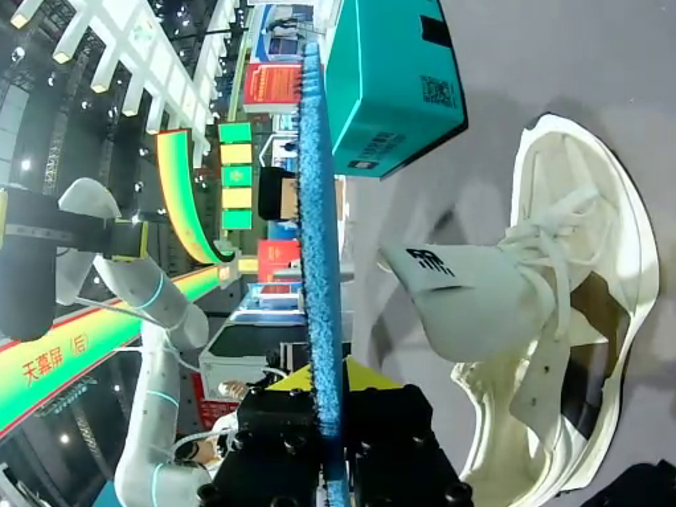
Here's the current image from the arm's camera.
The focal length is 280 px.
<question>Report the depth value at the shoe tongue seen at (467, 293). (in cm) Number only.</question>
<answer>9.9</answer>
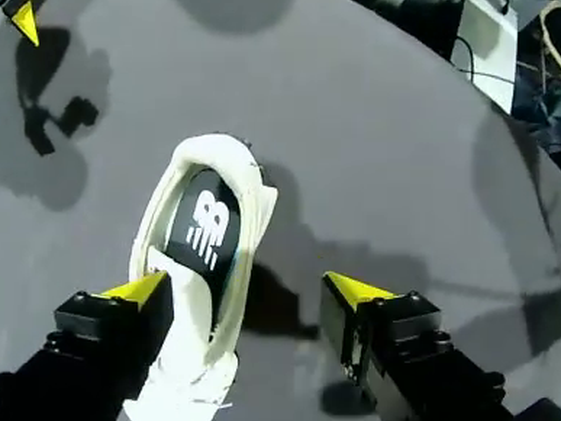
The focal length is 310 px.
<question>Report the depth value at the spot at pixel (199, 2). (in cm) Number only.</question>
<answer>29.9</answer>
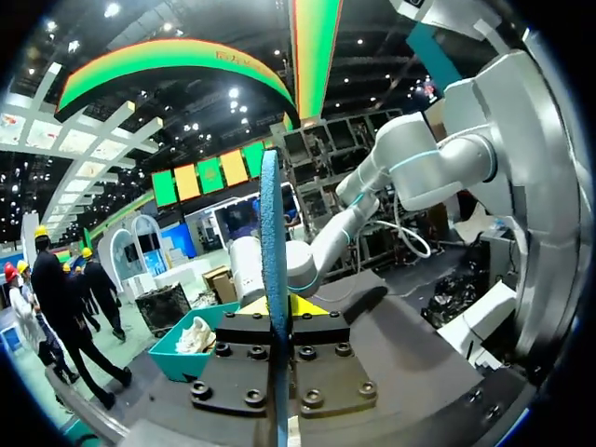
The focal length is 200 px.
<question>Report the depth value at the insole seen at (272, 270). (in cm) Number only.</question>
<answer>8.4</answer>
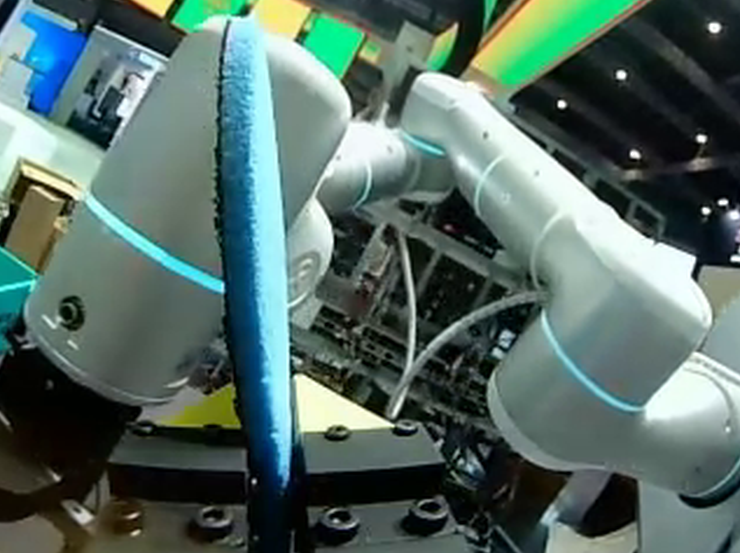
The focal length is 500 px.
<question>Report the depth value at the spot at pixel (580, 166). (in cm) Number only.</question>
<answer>238.5</answer>
